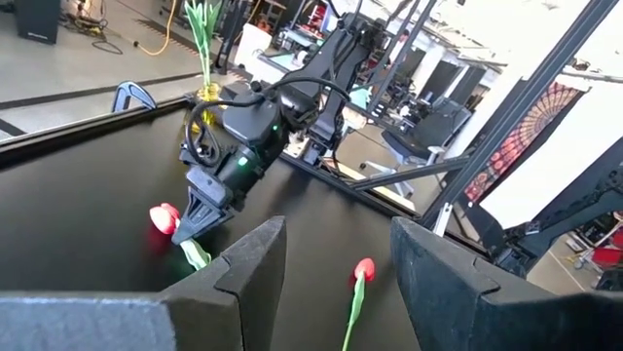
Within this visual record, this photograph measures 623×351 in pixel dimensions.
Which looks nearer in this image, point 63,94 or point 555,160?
point 63,94

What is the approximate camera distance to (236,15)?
464.5cm

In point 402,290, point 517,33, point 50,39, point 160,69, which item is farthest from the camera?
point 517,33

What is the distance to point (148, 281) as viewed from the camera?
37.6 cm

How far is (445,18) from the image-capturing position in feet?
14.09

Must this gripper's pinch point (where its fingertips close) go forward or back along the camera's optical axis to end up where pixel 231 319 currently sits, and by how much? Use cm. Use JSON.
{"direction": "back", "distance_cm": 5.7}

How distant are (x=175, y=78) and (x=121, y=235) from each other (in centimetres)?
346.6

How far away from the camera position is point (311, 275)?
519 mm

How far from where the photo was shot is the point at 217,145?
429 mm

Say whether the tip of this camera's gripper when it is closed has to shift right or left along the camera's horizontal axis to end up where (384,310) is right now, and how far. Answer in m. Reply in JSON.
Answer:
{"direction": "right", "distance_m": 0.110}

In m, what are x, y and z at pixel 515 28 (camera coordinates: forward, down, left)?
(4.028, -1.930, -2.608)

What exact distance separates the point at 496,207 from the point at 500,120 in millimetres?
2562

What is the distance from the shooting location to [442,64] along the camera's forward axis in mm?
4143

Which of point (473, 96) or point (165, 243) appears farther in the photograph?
point (473, 96)

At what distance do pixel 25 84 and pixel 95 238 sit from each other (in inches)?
97.50

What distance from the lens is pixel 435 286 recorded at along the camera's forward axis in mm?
76

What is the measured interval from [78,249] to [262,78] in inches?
66.21

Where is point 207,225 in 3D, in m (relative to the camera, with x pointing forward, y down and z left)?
(0.418, 0.063, 0.140)

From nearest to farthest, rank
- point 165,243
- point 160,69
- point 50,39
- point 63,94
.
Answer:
point 165,243, point 63,94, point 50,39, point 160,69

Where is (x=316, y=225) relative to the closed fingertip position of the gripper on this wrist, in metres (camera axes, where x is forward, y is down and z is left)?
(0.538, 0.078, 0.003)

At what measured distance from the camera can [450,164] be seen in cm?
78.1

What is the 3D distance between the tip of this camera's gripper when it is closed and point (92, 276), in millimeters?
364

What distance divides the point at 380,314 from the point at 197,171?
1.208 ft

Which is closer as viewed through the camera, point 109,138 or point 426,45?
point 109,138

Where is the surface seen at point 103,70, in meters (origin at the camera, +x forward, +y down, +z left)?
(2.806, -0.967, 1.886)

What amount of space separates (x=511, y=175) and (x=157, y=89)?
3.49 metres

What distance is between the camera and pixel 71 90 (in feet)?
7.52
